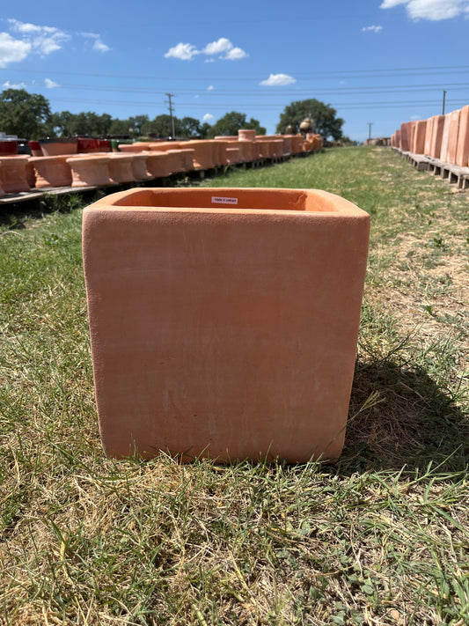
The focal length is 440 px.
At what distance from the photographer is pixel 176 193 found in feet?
6.90

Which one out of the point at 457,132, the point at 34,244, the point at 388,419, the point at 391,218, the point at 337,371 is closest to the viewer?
the point at 337,371

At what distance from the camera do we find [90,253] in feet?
4.60

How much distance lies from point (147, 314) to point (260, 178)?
8.15m

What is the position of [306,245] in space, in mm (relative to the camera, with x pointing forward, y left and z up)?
(1381, -224, 210)

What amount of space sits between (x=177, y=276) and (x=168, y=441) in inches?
24.8

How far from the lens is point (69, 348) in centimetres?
246

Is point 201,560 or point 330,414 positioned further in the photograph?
point 330,414

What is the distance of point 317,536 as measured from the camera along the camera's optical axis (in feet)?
4.47

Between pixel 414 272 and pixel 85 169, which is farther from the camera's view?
pixel 85 169

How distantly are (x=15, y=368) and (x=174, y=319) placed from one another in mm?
1239

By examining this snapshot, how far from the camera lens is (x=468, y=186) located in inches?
301

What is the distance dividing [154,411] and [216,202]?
1055mm

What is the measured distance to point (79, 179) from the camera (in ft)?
21.7

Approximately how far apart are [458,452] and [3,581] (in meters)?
1.58

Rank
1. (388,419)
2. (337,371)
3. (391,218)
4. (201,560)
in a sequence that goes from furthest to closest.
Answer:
(391,218) > (388,419) > (337,371) > (201,560)

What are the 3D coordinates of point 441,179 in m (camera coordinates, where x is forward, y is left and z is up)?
(9.36, -4.35, 2.81)

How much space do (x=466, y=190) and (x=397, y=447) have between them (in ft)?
23.1

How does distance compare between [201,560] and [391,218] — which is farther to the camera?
[391,218]

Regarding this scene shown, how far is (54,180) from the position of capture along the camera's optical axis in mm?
6777

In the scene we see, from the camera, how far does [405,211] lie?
604 cm

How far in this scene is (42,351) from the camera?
240cm

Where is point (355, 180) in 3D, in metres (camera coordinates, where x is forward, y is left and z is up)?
(9.77, -2.65, 2.90)
